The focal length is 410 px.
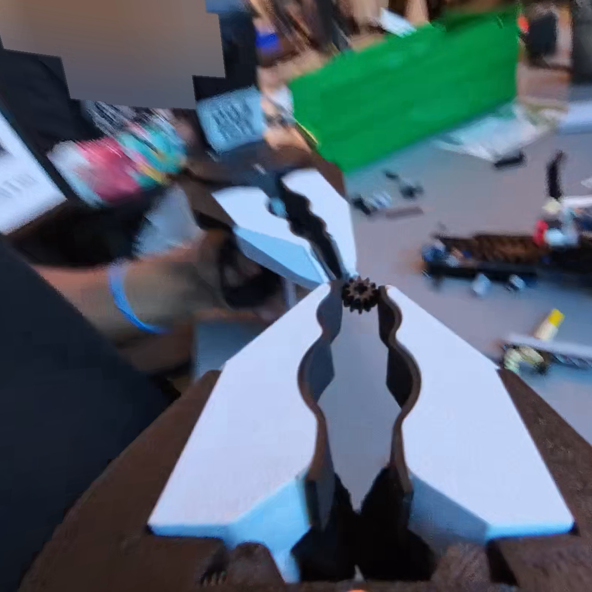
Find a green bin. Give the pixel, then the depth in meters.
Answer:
[405,85], 0.521 meters

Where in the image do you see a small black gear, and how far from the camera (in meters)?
(358,294), 0.142 meters

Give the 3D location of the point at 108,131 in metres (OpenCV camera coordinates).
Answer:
(-0.402, -0.359, 1.047)

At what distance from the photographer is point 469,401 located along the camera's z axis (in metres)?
0.08

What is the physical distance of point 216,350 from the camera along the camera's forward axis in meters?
0.36

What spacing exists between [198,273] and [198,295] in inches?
1.06

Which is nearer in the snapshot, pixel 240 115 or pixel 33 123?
pixel 240 115

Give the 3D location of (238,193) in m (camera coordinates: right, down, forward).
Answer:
(-0.030, -0.057, 0.250)

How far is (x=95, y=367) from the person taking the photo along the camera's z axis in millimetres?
289

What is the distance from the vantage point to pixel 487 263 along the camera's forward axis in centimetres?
28.8

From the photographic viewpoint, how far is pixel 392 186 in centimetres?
48.7

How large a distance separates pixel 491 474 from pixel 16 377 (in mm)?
239

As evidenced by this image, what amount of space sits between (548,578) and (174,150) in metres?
1.13

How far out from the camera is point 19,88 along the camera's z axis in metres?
0.97

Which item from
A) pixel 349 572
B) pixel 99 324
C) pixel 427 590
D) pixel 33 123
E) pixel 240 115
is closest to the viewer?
pixel 427 590

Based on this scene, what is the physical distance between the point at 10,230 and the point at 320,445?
2.256ft

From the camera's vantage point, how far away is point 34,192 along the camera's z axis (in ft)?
2.21

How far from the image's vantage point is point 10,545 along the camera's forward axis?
18.2 cm

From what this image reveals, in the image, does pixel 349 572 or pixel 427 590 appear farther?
pixel 349 572
